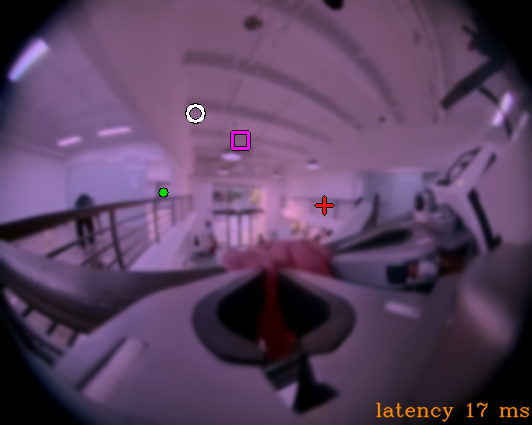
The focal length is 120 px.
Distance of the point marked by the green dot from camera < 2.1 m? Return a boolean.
false
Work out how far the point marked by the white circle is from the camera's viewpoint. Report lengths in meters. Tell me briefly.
Its depth is about 2.94 m.
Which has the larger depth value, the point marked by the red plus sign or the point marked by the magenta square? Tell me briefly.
The point marked by the red plus sign lies farther out.
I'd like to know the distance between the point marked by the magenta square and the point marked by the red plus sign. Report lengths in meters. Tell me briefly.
I'd say 4.71 m.
